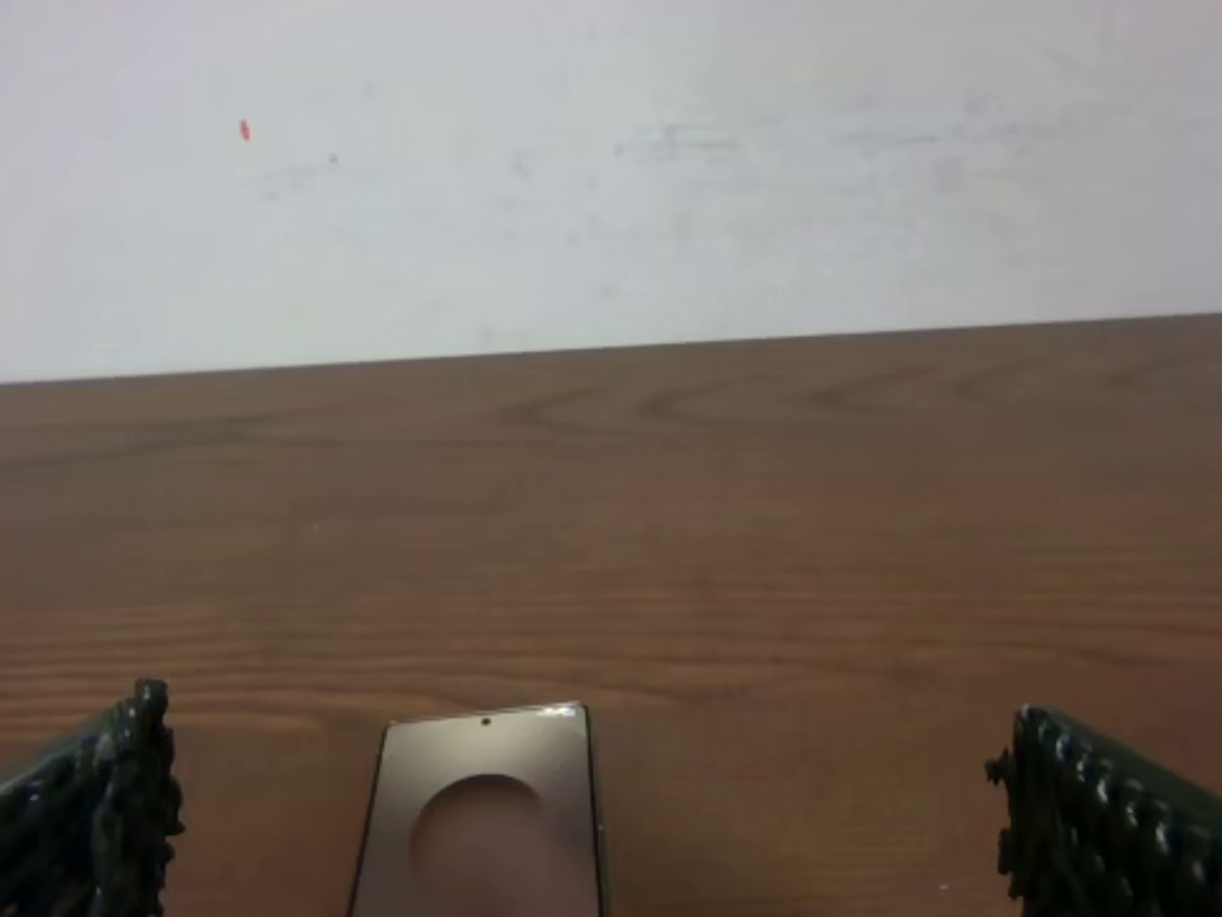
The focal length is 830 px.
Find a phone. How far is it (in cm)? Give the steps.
Pixel: (482, 849)
Endpoints: (367, 810), (596, 810)
Size in the image = 596 - 367 = 229 px
True size ≈ 7.9 cm
Distance = focal length * true size / size in the image = 830 * 7.9 / 229 = 28.6 cm
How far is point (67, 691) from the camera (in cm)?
33.8
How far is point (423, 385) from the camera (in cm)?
57.2
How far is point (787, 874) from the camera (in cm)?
25.9
